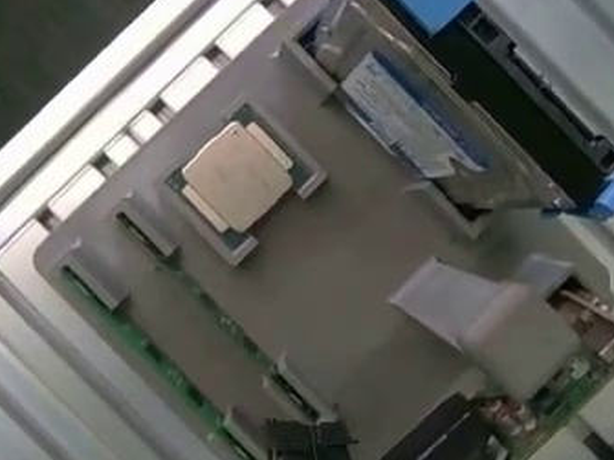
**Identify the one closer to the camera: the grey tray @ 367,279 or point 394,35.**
point 394,35

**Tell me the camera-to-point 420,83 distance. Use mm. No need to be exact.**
about 239 mm

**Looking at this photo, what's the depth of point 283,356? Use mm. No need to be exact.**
about 364 mm

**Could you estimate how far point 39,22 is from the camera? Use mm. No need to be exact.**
about 1173 mm

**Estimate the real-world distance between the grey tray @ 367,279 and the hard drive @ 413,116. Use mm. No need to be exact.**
about 114 mm

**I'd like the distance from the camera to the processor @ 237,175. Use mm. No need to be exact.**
about 347 mm

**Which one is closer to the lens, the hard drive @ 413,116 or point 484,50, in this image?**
point 484,50

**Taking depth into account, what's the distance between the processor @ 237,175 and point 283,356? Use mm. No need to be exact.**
about 93 mm

